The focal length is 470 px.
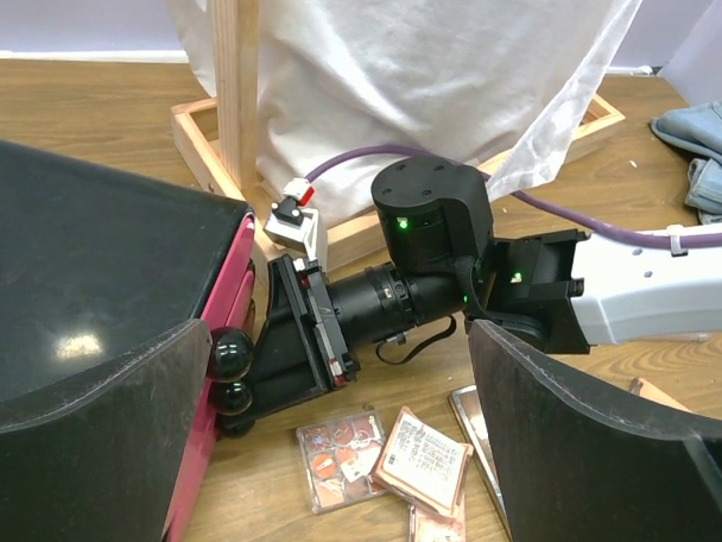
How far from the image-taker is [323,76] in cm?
37.0

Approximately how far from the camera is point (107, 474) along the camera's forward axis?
3.53 inches

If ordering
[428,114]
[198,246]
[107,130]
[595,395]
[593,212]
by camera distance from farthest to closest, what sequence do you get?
1. [593,212]
2. [107,130]
3. [428,114]
4. [198,246]
5. [595,395]

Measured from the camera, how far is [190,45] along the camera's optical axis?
1.570ft

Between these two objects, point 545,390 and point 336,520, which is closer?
point 545,390

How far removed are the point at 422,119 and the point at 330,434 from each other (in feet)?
0.857

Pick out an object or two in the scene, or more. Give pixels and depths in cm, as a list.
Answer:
- square peach compact (420, 460): 36.7 cm
- flat palette (337, 458): 37.3 cm

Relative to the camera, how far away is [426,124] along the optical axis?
1.166 ft

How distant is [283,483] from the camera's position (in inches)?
14.23

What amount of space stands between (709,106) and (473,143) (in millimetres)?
639

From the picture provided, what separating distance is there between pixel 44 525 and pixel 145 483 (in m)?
0.034

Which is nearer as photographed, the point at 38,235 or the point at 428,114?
the point at 38,235

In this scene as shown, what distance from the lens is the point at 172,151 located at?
0.538 metres

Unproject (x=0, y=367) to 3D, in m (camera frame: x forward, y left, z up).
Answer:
(0.206, 0.163, -0.044)

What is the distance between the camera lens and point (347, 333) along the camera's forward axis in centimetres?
34.1

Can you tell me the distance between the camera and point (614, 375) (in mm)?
474

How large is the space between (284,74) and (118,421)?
14.11 inches

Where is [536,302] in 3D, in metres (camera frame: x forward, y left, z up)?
(0.294, -0.111, -0.020)
